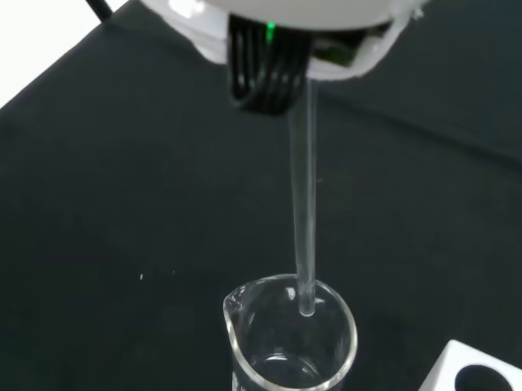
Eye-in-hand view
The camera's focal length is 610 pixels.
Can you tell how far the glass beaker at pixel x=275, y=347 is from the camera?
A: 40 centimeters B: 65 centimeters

A

